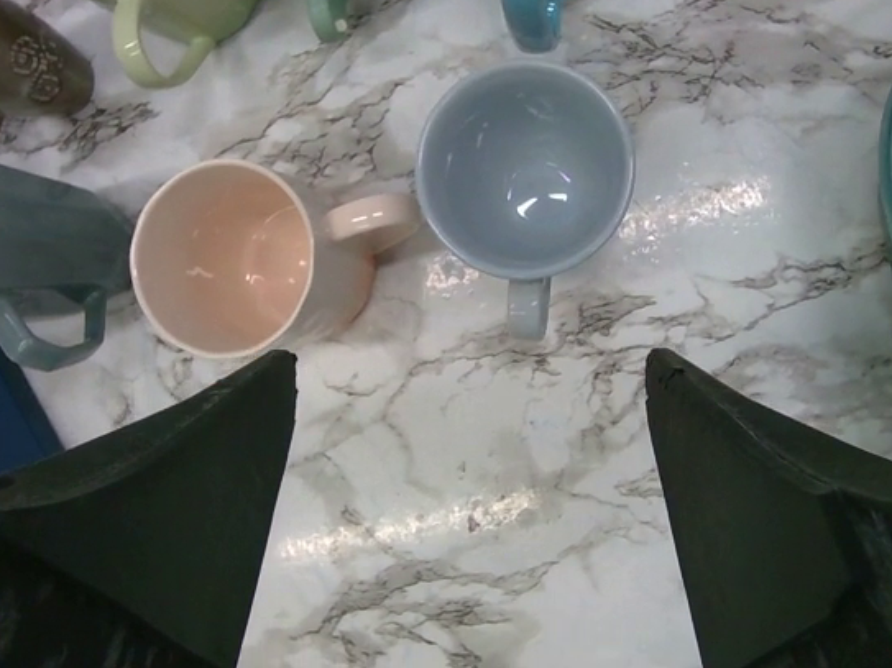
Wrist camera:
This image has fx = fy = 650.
[request] Say someone nudges the blue-grey mug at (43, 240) straight away from the middle of the picture. Would it slide left or right?
[reply] Left
[request] Tapping the blue-grey mug on its right edge sends it which way, away from the centre or toward the centre of the image?
[reply] Away from the centre
